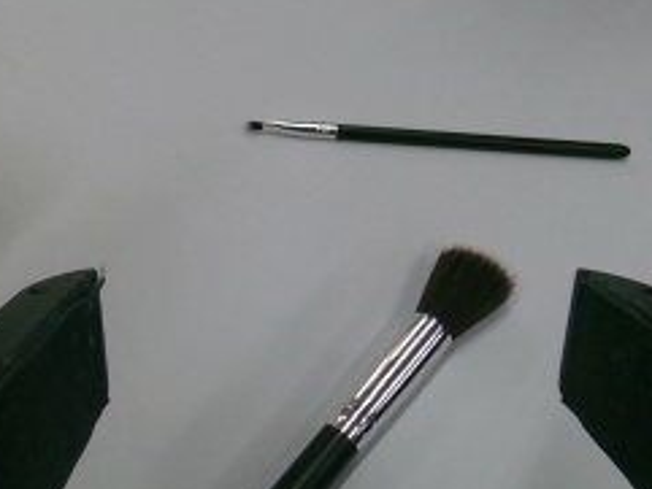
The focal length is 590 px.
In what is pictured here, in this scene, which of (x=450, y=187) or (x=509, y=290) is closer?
(x=509, y=290)

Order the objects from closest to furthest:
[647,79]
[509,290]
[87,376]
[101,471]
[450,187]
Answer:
[87,376], [101,471], [509,290], [450,187], [647,79]

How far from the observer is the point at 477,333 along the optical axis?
0.192 m

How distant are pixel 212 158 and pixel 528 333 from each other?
0.131 metres

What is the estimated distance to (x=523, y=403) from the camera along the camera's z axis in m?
0.179

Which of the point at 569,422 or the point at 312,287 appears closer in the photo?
the point at 569,422

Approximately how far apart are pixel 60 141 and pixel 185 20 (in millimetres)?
91

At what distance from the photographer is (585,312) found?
95mm

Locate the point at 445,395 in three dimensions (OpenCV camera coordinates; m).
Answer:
(0.036, 0.046, 0.179)

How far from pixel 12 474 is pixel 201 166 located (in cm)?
17.2

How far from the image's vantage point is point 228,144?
23.4 centimetres

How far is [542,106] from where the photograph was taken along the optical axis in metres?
0.255

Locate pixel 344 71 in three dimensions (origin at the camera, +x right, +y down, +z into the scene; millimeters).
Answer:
(8, -76, 263)

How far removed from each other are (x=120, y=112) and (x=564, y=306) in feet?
0.610

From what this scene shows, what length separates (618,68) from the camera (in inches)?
10.68

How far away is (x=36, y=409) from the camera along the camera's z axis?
0.233ft

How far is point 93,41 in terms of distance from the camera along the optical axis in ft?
0.878

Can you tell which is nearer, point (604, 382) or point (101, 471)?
point (604, 382)

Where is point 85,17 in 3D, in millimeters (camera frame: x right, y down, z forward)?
(-117, -110, 278)

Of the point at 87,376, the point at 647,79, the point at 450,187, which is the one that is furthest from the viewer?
the point at 647,79

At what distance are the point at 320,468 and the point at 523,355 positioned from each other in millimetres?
75

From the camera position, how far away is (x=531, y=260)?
210 millimetres

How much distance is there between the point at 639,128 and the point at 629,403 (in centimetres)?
19.7
